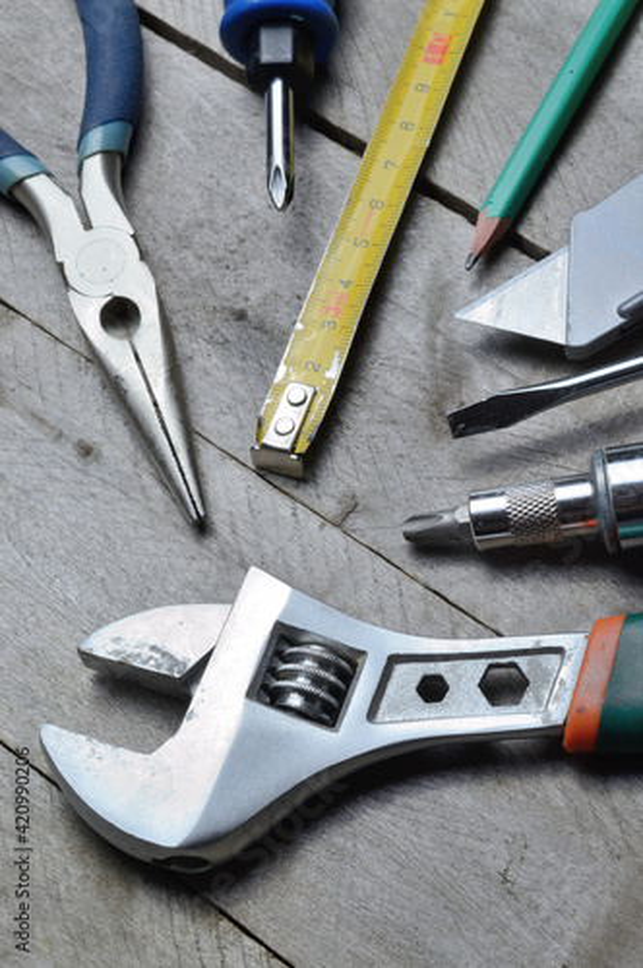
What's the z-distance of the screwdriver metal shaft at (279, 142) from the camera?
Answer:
36.7 cm
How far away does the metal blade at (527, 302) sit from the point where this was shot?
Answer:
35.6 cm
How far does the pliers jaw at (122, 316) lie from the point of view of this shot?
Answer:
36.8 cm
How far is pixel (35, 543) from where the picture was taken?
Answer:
35.1 cm
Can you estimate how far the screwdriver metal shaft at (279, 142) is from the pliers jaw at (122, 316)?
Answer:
5.4 cm
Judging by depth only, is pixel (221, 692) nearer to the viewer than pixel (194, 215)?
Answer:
yes
